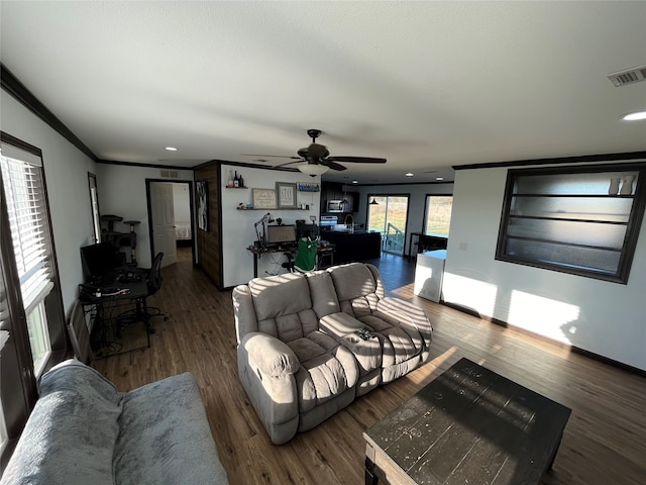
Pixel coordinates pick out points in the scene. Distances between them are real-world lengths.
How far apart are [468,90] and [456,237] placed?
3.44m

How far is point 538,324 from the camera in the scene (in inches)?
142

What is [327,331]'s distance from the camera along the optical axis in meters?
2.59

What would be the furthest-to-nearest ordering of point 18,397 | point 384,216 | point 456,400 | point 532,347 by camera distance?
1. point 384,216
2. point 532,347
3. point 456,400
4. point 18,397

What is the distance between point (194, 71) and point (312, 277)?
211 centimetres

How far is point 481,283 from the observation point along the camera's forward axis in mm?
4164

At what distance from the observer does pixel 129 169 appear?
526 centimetres

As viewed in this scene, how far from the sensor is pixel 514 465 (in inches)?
54.9

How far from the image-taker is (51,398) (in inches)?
51.4

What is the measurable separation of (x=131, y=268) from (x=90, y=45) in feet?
12.3

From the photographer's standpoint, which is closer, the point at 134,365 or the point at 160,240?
the point at 134,365

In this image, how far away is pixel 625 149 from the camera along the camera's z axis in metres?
2.74

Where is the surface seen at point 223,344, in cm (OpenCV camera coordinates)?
(-121, 123, 317)

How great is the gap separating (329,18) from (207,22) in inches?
17.8

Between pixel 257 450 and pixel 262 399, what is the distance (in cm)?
32

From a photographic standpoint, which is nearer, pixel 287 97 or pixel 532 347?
pixel 287 97

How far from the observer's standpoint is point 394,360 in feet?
8.02

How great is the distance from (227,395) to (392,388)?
5.05 ft

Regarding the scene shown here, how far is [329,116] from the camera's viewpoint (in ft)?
6.51

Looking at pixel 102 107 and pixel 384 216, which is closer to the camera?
pixel 102 107

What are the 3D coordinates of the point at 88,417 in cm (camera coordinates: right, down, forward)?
(-122, 91, 136)

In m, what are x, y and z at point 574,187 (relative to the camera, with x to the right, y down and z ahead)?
(3.24, -0.71, 3.35)

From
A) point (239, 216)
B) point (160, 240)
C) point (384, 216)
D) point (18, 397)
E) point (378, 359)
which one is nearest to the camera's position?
point (18, 397)
